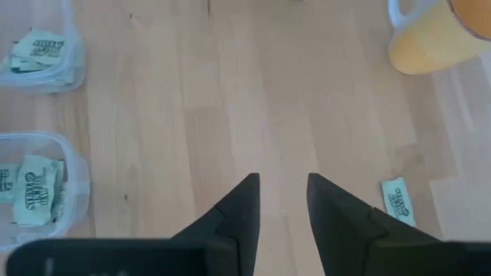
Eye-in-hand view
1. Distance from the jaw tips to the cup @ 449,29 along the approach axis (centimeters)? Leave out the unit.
19
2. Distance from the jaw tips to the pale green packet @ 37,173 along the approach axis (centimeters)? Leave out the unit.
11
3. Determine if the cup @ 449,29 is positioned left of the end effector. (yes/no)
No.
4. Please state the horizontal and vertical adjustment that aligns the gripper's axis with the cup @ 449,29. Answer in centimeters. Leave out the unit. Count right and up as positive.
18, 7
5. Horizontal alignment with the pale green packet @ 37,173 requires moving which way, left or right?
left
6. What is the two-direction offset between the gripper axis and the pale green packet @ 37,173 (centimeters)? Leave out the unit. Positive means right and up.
-20, -5
